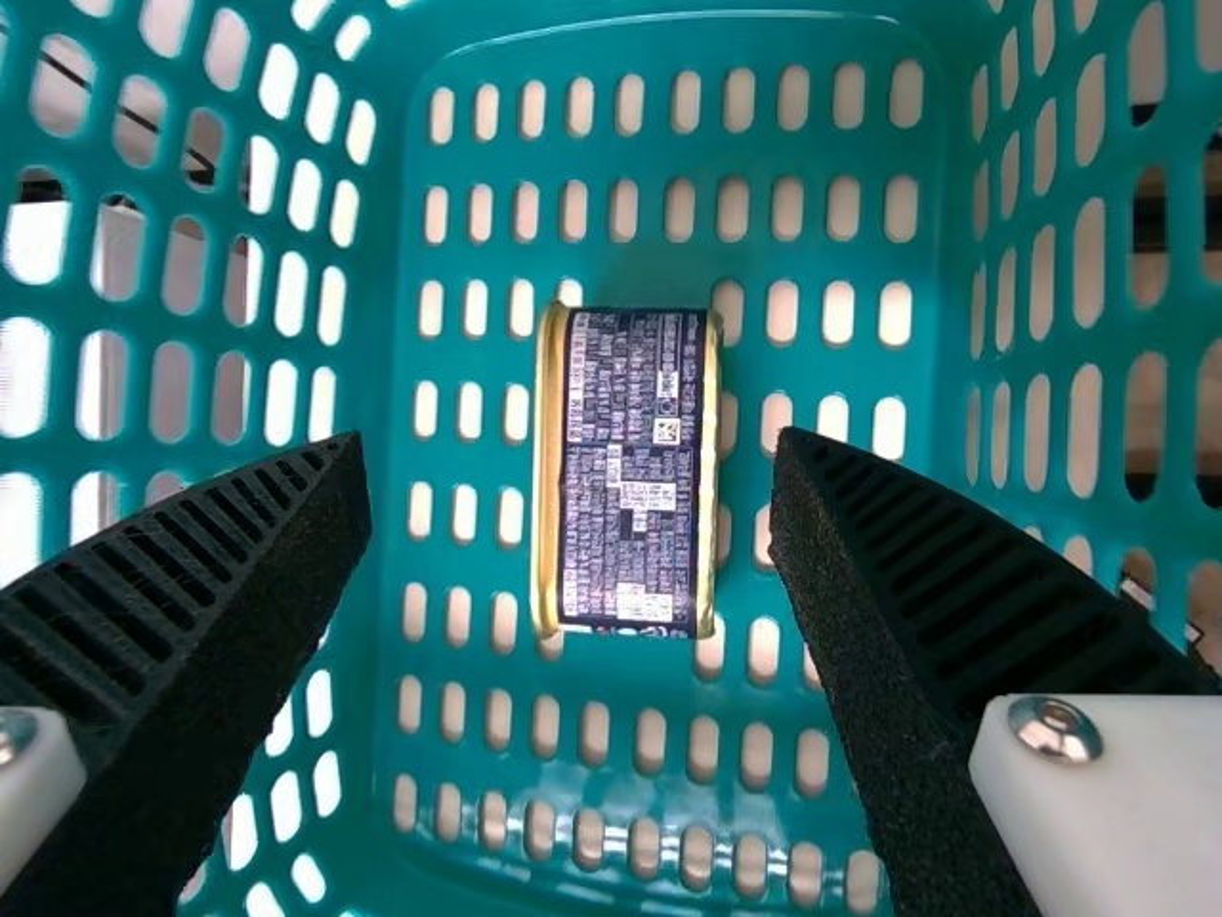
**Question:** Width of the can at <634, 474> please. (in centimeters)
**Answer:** approx. 4.8cm

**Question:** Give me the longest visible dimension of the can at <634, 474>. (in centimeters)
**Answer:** approx. 9.0cm

